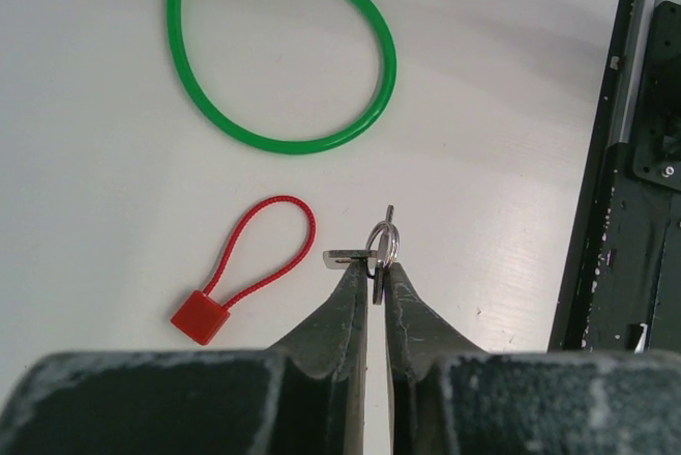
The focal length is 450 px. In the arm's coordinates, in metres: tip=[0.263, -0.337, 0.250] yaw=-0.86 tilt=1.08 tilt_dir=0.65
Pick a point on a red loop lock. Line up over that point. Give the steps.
Red loop lock: at (247, 262)
Going straight down, the gripper lands at: (348, 293)
Gap right in the picture: about -0.085 m
Gap up in the picture: about 0.026 m
Picture right, in the arm's axes = (cos(yaw), sin(yaw)) = (cos(-0.86), sin(-0.86)) = (0.652, -0.758)
Picture up, in the arm's axes = (-sin(yaw), cos(yaw)) = (0.758, 0.652)
Move = gap right * picture right + gap up * picture up = -0.085 * (0.652, -0.758) + 0.026 * (0.758, 0.652) = (-0.036, 0.081) m
Target = tip + move = (0.263, -0.337) + (-0.036, 0.081) = (0.227, -0.256) m
Length of the move = sqrt((-0.036)^2 + 0.081^2) = 0.089 m
Lined up to begin with (within 0.02 m)? 0.089 >= 0.02, so no
